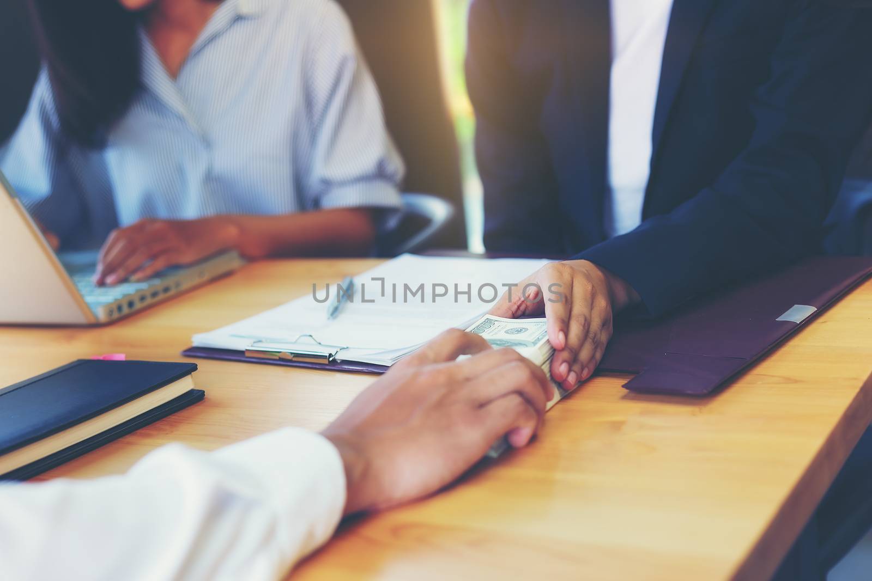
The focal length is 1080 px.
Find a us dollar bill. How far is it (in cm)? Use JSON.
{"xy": [524, 346], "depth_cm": 79.3}
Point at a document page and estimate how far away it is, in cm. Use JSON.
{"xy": [385, 306], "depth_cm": 98.7}
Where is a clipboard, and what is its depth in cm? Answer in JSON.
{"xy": [284, 361], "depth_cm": 89.9}
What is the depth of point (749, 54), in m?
1.15
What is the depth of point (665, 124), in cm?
117.5
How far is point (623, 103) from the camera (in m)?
1.28
